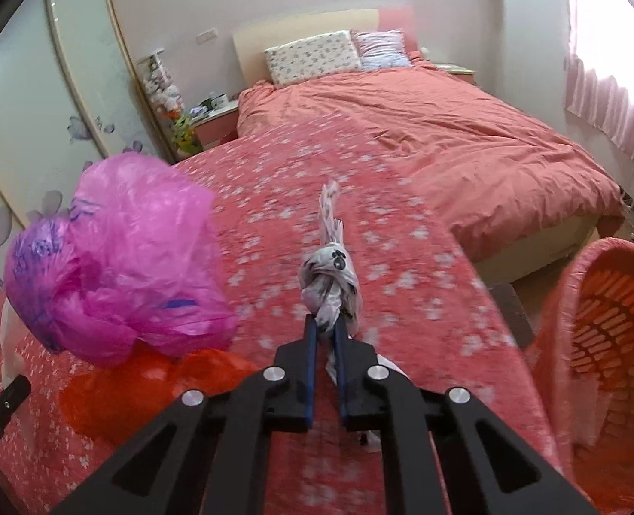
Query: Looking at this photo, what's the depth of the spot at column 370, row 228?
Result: 18.4 centimetres
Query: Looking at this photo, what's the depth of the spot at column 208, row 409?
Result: 6.1 centimetres
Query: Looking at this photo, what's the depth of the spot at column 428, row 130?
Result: 81.3 centimetres
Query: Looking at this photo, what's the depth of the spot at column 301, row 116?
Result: 111.0 centimetres
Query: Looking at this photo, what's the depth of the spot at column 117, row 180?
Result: 11.3 centimetres
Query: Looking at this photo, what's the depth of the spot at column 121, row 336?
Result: 8.4 centimetres
